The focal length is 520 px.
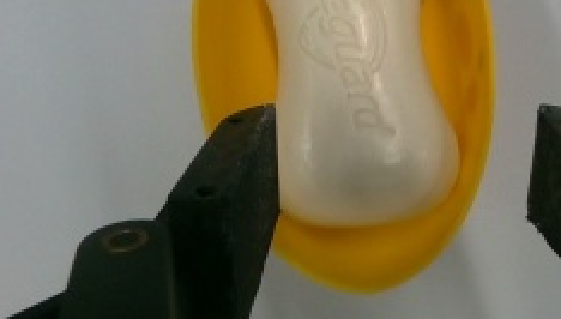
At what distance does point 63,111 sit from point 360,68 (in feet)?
0.410

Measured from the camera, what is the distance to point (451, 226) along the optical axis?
12.4cm

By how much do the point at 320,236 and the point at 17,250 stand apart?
0.121 metres

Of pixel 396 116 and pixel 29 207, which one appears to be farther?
pixel 29 207

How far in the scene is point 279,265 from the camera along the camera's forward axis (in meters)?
0.183

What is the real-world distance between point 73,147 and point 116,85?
27mm

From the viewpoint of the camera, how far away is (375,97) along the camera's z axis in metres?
0.124

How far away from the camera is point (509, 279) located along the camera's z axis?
0.169m

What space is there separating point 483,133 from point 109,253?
0.300ft

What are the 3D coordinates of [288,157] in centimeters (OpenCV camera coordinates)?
(0.2, -0.1, 11.5)

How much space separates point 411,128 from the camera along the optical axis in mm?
124

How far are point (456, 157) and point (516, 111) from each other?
2.44 inches

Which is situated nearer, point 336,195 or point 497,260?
point 336,195

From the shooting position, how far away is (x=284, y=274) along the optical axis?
0.182 metres

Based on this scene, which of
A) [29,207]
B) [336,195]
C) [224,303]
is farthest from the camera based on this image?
[29,207]

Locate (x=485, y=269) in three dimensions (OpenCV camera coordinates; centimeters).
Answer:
(6.9, 3.7, 17.0)

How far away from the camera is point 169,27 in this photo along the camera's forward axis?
7.90 inches

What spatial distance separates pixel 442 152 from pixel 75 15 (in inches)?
6.02

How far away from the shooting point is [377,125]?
0.124 m

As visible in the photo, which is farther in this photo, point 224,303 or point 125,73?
point 125,73

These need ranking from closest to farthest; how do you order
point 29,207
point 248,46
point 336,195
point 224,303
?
point 224,303 < point 336,195 < point 248,46 < point 29,207

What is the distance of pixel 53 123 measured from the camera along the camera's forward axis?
0.666 ft

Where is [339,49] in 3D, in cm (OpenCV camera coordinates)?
(1.5, -2.7, 12.7)
